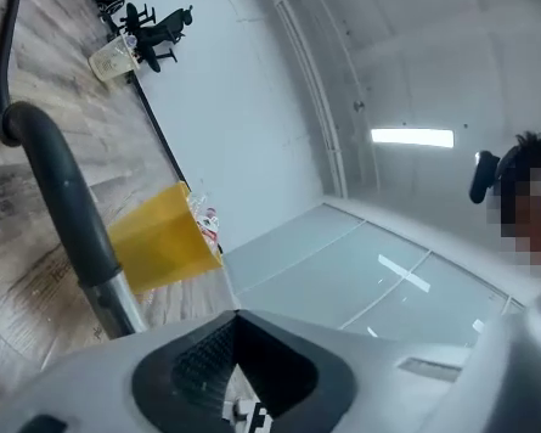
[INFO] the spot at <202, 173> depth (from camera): 2.9 m
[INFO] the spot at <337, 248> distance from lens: 2.6 m
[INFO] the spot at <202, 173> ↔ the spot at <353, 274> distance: 2.7 m
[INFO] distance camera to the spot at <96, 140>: 0.5 m
